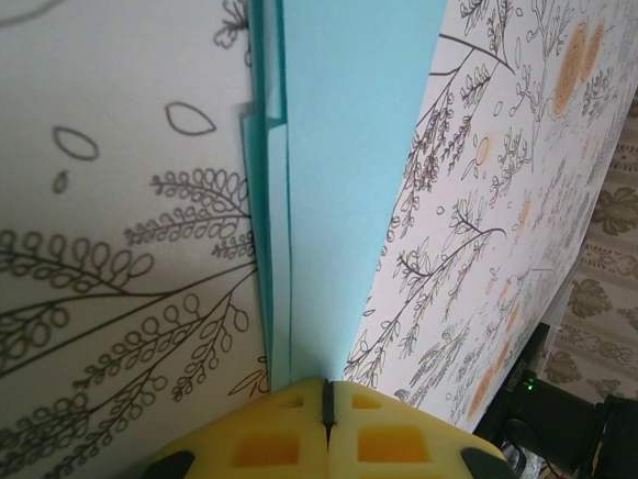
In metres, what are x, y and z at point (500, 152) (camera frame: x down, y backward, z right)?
(-0.030, -0.149, 0.063)

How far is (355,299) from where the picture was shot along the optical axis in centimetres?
9.1

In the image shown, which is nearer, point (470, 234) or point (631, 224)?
point (470, 234)

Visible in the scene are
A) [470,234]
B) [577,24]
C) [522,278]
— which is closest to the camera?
[470,234]

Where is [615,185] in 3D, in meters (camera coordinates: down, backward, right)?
(-0.070, -0.547, 0.382)

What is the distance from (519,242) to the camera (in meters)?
0.226

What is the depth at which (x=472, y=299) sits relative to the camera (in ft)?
0.607

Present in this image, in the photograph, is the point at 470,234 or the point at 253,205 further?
the point at 470,234

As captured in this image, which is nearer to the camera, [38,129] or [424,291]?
[38,129]

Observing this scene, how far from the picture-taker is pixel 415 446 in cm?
6.9

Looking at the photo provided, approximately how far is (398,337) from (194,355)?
78mm

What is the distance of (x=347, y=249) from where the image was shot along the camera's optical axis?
0.270 ft

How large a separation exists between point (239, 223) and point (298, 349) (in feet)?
0.104

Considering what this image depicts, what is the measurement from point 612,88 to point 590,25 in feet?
0.484

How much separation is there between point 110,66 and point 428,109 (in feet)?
0.236

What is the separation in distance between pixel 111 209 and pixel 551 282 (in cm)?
44.1

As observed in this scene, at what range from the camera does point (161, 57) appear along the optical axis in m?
0.045

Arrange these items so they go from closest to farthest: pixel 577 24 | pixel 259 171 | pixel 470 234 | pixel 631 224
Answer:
pixel 259 171 < pixel 470 234 < pixel 577 24 < pixel 631 224

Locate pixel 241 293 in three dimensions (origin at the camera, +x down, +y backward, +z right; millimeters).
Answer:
(9, -67, -12)

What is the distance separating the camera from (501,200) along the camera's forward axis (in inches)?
6.67

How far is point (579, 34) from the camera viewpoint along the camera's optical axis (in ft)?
0.604

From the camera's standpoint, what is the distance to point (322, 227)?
0.074 metres

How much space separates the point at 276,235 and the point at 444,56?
0.059 m
